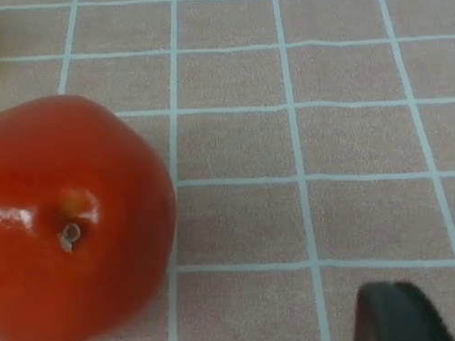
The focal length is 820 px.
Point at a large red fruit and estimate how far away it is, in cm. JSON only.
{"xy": [44, 189], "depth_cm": 22.0}
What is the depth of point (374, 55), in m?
0.36
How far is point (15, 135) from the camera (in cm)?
23.5
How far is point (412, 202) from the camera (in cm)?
30.1
